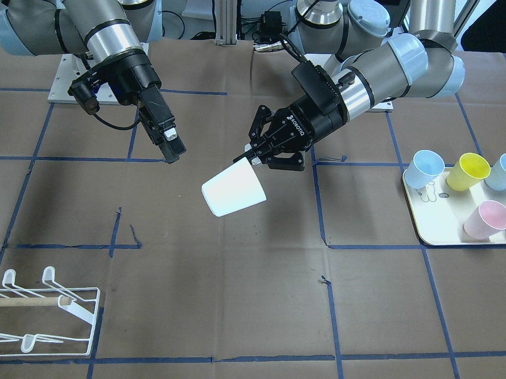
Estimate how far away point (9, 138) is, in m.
0.978
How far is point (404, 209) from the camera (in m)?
0.920
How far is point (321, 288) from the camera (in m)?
0.813
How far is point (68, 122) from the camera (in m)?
1.011
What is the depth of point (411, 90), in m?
0.669
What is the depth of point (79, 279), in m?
0.800
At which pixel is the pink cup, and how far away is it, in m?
(490, 217), 0.881 m
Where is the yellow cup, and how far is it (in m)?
(469, 169), 0.941 m
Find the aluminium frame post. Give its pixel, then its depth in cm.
(226, 11), 109.4 cm
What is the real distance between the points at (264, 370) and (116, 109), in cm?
78.5
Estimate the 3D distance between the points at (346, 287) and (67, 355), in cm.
59.1
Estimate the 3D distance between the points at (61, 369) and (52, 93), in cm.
72.7
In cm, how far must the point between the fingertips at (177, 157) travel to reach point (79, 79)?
18.0
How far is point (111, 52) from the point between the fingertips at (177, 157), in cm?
18.2
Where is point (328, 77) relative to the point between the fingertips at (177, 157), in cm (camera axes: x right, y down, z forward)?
22.8, -10.1, -9.7
